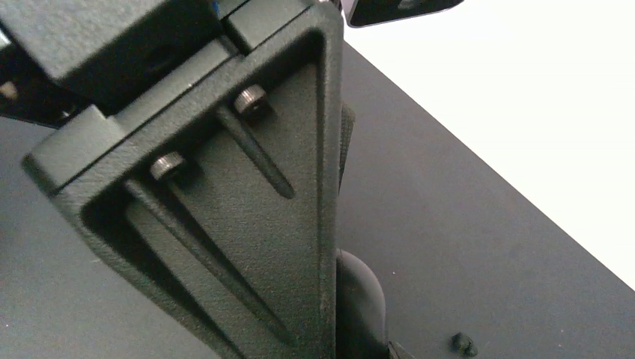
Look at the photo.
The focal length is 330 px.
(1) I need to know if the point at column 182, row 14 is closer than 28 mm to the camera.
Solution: no
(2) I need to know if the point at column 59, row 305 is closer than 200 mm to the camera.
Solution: no
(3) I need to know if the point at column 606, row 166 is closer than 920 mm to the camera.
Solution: yes
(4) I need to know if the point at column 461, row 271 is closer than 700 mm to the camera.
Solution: yes
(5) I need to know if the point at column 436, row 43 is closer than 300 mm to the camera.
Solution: no
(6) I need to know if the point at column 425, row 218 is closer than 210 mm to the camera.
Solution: no
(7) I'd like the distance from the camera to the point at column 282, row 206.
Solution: Maybe 64 mm.
